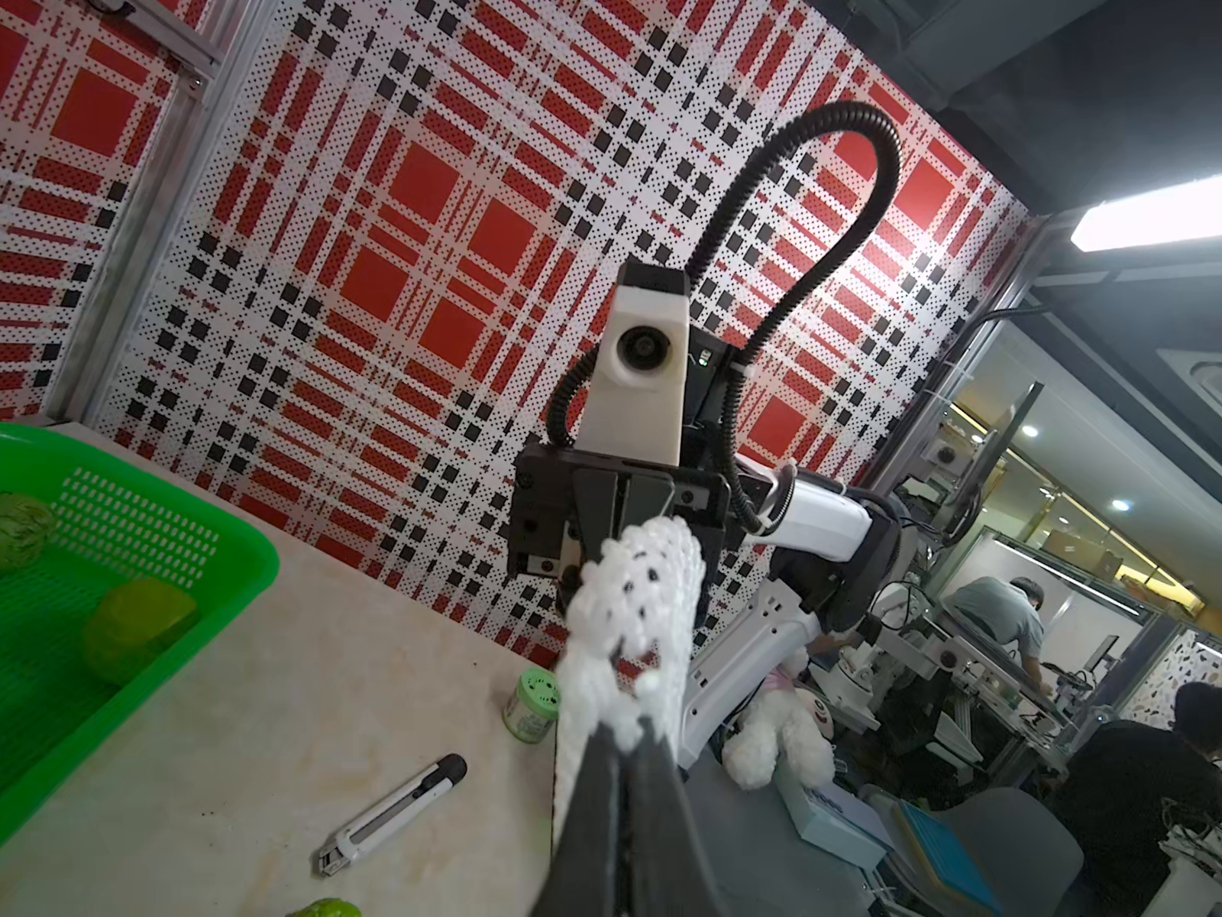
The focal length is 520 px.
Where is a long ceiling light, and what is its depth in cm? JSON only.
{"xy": [1212, 199], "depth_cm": 53.9}
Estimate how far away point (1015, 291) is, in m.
0.76
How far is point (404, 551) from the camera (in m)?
0.78
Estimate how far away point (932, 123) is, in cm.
72.6
